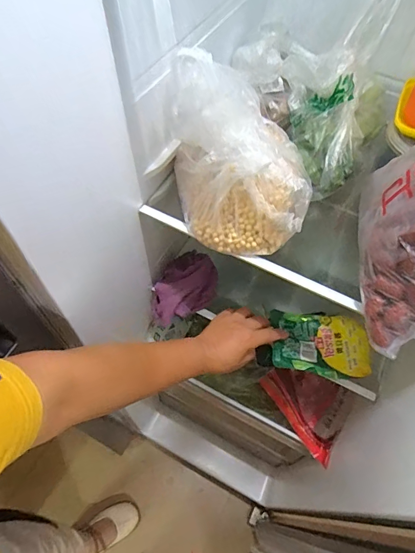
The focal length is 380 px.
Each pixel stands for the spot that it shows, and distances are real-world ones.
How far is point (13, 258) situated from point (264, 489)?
3.329ft

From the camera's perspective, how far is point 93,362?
1.309ft

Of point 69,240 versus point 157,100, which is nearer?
point 157,100

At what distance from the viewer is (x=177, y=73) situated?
13.20 inches

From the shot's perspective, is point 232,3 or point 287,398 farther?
point 287,398

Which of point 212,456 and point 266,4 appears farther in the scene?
point 212,456

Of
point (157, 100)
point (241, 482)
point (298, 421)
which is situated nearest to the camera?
point (157, 100)

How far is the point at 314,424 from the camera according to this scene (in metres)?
0.75

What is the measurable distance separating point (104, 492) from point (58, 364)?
980 mm

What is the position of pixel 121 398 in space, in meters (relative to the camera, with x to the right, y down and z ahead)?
(-0.099, 0.140, 0.433)

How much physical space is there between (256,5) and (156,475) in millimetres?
1222

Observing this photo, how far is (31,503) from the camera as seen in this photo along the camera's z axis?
3.568 feet

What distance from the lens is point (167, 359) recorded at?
481 millimetres

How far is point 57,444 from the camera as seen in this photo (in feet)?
3.74

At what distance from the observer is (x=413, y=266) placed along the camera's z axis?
35.3 cm

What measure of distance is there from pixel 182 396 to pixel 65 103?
82.4 centimetres

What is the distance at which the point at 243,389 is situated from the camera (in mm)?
819

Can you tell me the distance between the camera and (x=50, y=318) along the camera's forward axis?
450 millimetres

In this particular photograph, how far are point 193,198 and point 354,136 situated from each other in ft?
0.74

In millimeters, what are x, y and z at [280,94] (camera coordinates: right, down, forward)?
(104, -260, 538)

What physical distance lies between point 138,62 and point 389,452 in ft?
1.81

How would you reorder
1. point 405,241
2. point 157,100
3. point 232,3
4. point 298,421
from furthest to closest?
point 298,421, point 232,3, point 157,100, point 405,241

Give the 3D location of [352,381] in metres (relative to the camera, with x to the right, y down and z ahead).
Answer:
(0.231, 0.166, 0.596)
